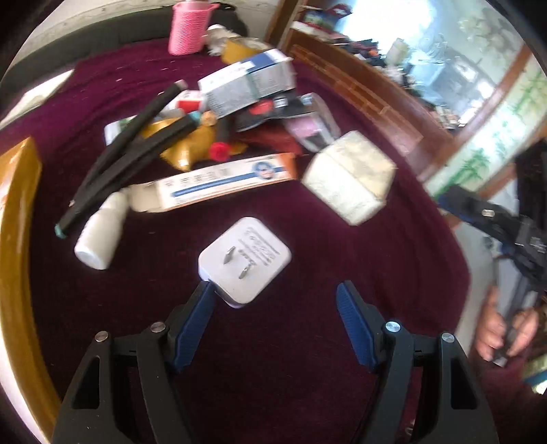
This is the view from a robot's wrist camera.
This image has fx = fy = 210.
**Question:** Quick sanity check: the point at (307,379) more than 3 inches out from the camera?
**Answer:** Yes.

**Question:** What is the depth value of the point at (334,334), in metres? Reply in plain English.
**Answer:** The point at (334,334) sits 0.147 metres from the camera.

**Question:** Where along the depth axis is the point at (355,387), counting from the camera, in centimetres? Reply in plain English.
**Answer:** From the lens, the point at (355,387) is about 12.7 centimetres away.

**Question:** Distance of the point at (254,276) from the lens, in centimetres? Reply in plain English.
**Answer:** In camera coordinates, the point at (254,276) has a depth of 12.5 centimetres.

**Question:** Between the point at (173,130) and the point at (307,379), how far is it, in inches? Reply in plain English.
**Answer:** The straight-line distance between the point at (307,379) and the point at (173,130) is 8.4 inches.

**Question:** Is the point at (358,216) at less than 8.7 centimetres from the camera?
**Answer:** No.

